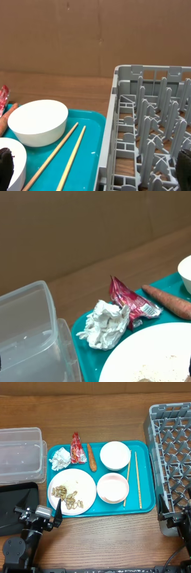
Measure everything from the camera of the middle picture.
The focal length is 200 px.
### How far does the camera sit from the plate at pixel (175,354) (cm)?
26.3cm

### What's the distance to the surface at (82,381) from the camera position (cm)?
28.0cm

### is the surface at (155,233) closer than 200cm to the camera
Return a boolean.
true

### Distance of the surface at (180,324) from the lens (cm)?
28.6cm

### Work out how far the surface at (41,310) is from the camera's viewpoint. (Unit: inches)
15.1in

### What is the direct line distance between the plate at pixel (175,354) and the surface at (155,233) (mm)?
472mm

